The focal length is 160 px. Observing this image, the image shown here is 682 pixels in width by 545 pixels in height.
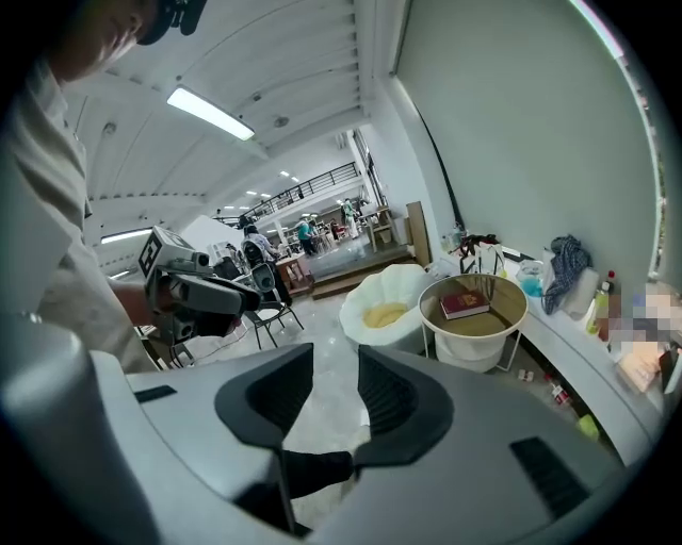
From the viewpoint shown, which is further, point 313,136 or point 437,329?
point 313,136

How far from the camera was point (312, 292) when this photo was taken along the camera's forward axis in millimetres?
2925

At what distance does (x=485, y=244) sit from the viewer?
984 millimetres

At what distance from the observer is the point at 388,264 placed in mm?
2769

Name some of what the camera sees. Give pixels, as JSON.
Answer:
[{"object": "ceiling strip", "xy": [210, 114]}]

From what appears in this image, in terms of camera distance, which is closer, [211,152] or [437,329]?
[437,329]

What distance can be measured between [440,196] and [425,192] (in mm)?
175

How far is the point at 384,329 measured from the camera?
112.4 cm

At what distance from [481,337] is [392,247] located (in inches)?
115.01

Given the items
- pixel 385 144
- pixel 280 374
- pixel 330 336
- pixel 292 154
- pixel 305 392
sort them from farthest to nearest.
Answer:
1. pixel 292 154
2. pixel 385 144
3. pixel 330 336
4. pixel 305 392
5. pixel 280 374

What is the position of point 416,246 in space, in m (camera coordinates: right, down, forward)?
(1.295, -0.326, 2.553)

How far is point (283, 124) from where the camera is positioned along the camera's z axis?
1620 millimetres

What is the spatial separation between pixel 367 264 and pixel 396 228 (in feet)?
3.00

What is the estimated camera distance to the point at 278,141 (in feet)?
8.08

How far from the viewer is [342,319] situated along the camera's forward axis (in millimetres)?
1422

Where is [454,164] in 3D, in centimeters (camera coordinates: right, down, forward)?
(113.1, -99.6, 122.6)

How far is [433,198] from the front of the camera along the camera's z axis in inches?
61.60

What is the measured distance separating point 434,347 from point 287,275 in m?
2.63
